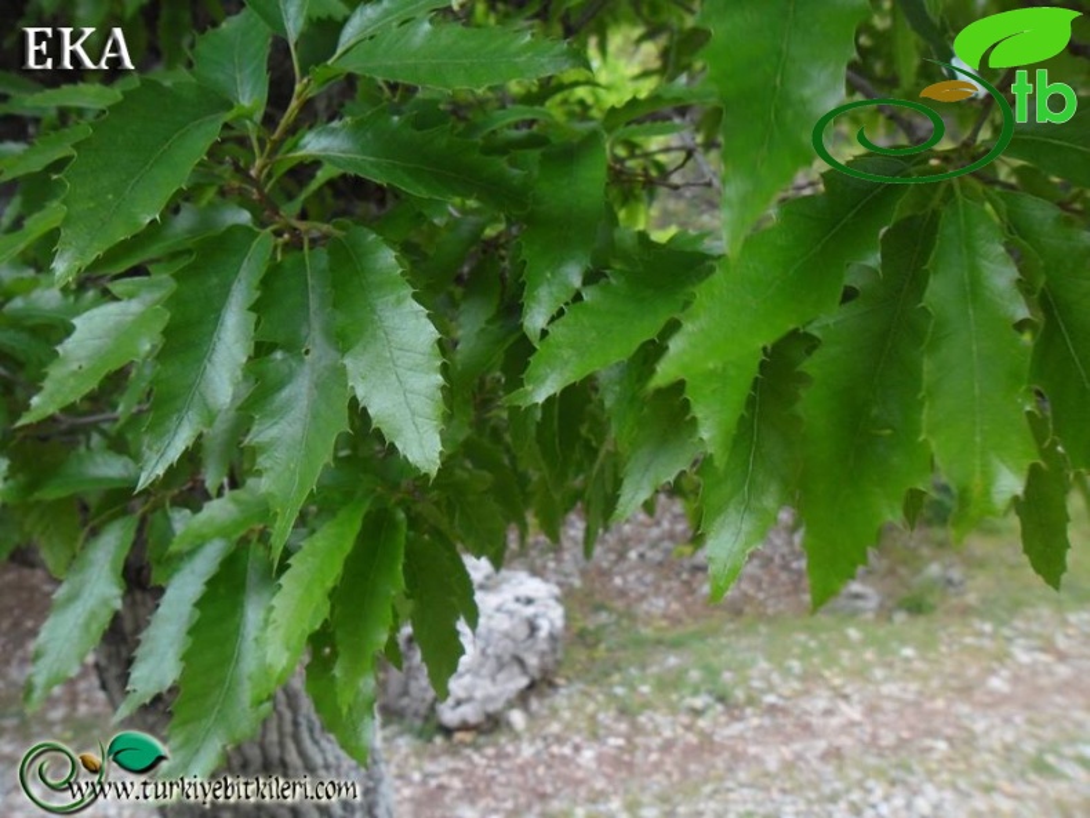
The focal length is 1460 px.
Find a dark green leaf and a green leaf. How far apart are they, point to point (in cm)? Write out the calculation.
Dark green leaf: pixel (133, 167), depth ~ 41.4 cm
Green leaf: pixel (865, 411), depth ~ 37.9 cm
Gap in the image plane ~ 21.1 cm
Depth gap = 41.4 - 37.9 = 3.5 cm
Distance = sqrt(gap in the image plane**2 + depth gap**2) = sqrt(21.1**2 + 3.5**2) = 21.4 cm
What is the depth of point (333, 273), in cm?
44.5
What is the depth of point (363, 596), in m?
0.478
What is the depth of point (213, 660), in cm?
50.1
